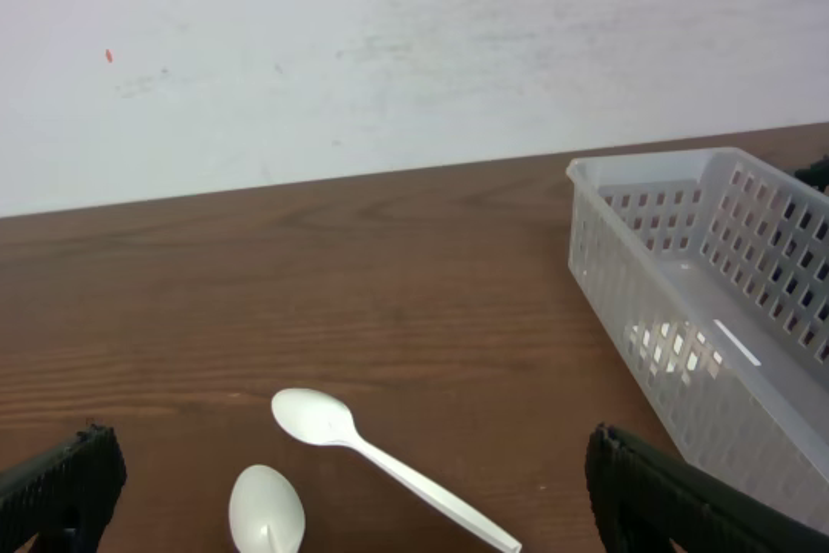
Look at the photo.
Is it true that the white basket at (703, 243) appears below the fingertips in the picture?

no

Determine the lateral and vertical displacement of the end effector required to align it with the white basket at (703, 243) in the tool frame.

284 mm to the right, then 77 mm down

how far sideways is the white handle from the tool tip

54 mm to the right

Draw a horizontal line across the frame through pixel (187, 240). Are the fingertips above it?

no

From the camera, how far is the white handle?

253 mm

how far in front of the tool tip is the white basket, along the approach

295 mm

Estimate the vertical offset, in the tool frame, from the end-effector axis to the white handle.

143 mm down

